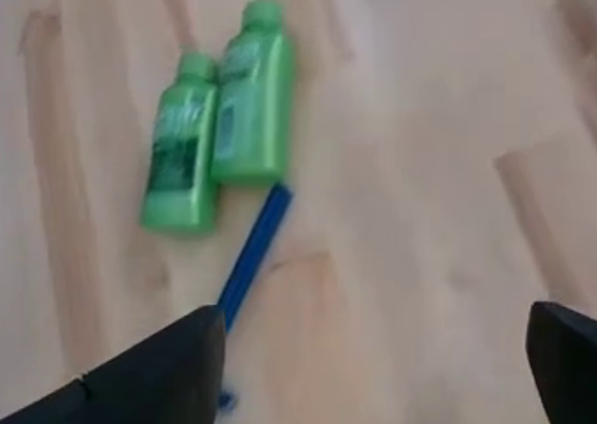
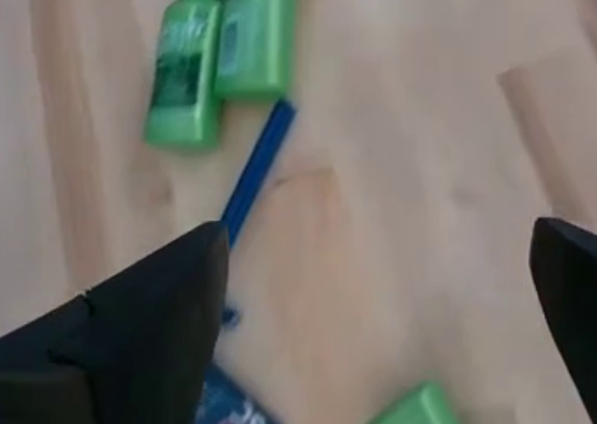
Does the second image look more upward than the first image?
no
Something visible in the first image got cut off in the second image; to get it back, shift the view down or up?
up
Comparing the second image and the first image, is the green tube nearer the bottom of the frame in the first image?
yes
